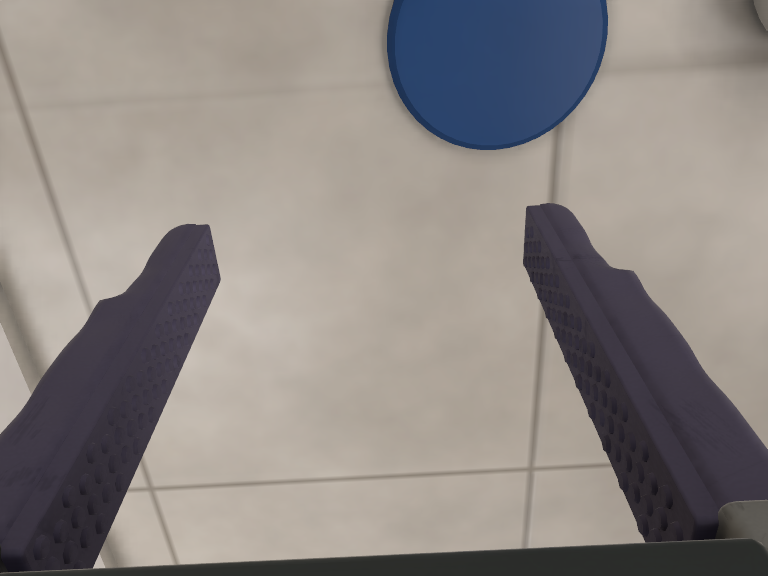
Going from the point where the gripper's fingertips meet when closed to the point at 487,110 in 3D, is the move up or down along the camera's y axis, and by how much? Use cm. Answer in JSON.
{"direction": "up", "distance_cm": 8.5}

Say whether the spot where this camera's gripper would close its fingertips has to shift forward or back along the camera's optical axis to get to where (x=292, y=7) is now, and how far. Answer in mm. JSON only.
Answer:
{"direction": "forward", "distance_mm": 162}

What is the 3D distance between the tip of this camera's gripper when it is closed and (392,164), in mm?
213

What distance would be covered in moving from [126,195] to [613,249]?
30.1cm

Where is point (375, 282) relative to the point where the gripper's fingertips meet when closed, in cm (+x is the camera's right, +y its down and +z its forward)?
(-0.2, 0.8, 24.4)

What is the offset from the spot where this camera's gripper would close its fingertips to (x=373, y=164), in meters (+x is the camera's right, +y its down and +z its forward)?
(-0.002, -0.060, 0.204)

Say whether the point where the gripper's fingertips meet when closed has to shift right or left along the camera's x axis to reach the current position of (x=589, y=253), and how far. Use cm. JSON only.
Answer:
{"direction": "right", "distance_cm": 4.8}

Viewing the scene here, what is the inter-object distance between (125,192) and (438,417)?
0.263m

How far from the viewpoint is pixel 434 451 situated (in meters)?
0.486

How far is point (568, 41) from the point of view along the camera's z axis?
331mm

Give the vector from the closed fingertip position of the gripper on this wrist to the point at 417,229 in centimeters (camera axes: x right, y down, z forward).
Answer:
(2.5, -2.4, 22.5)

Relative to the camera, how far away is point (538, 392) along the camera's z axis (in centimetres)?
45.9

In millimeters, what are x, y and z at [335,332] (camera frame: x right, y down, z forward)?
(-33, 30, 431)

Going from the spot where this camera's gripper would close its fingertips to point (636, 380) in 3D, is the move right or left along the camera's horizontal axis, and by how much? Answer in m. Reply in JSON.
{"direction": "right", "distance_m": 0.043}

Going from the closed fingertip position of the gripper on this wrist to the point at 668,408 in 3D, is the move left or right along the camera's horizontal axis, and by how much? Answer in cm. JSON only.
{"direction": "right", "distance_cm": 4.5}

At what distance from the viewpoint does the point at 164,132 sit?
361mm

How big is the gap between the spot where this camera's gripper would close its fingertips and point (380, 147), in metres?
0.211

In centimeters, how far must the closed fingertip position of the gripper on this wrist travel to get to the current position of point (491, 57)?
20.8

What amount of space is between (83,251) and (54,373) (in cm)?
32.0

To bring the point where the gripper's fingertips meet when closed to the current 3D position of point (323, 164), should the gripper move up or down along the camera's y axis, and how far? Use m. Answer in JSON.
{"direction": "up", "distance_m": 0.060}
